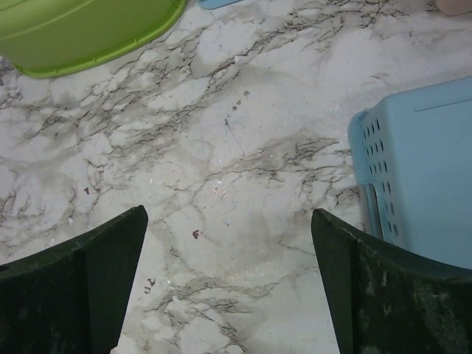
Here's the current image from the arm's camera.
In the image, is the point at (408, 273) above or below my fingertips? below
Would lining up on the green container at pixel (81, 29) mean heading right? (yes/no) no
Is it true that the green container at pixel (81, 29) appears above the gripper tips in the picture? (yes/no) yes
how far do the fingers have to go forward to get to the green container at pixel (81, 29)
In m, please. around 0.229 m
